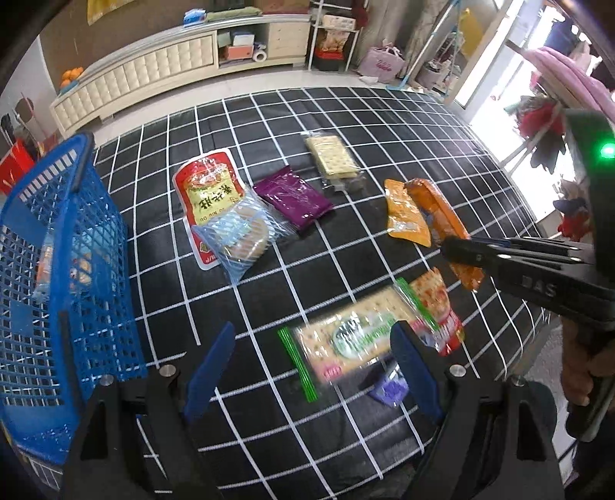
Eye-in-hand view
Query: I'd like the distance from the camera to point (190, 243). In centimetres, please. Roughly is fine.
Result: 22
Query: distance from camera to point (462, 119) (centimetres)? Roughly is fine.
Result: 129
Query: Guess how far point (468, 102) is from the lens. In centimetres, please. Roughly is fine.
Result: 118
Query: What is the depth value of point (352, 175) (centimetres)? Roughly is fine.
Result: 27
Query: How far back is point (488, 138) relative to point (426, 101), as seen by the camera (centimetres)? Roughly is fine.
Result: 79
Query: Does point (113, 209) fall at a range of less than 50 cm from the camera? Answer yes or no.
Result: Yes
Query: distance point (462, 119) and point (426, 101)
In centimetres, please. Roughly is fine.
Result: 139
